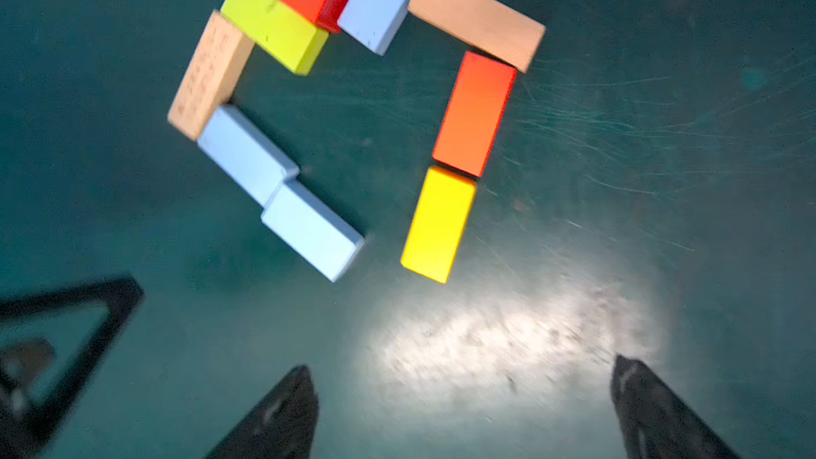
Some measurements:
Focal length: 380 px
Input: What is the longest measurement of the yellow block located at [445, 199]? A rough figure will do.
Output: about 6 centimetres
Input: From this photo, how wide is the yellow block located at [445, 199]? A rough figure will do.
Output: about 3 centimetres
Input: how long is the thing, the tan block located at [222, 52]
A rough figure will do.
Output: about 7 centimetres
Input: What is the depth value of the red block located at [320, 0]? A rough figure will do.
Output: about 22 centimetres
